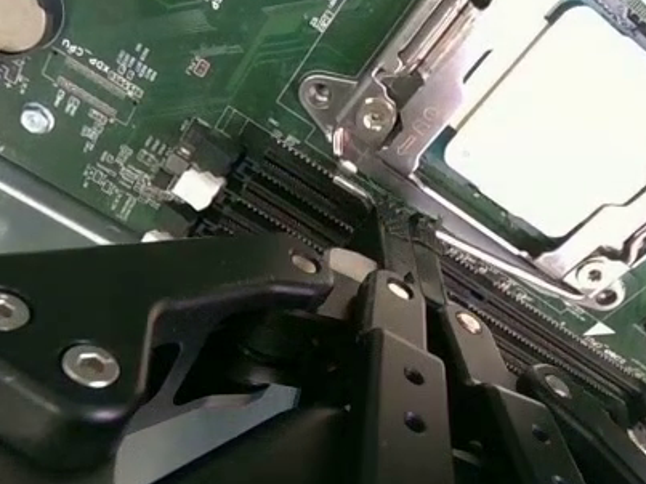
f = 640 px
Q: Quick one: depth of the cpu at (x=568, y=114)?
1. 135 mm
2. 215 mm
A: 1
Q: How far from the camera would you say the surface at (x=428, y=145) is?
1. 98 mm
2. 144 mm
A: 2
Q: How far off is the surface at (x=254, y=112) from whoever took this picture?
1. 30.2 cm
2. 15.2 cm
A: 2
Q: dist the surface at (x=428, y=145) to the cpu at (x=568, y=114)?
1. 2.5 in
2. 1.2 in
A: 2
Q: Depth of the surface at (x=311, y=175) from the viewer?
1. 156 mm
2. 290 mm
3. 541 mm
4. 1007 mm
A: 1
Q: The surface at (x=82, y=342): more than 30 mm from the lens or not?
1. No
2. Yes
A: 2
